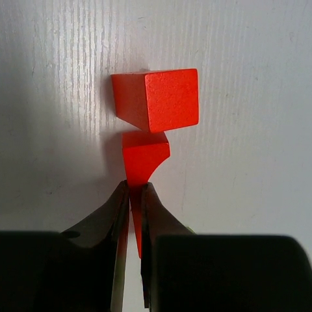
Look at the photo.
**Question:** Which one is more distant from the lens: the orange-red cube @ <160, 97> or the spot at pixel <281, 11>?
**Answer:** the spot at pixel <281, 11>

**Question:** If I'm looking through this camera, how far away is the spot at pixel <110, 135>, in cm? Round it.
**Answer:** It's roughly 15 centimeters from the lens.

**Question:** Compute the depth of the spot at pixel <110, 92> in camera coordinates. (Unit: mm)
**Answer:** It's roughly 144 millimeters from the lens.

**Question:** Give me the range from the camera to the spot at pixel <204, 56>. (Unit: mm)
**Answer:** 163 millimeters.

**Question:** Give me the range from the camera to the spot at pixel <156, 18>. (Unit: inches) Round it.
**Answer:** It's 6 inches away.

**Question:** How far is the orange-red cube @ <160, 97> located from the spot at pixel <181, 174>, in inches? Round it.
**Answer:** I get 3 inches.

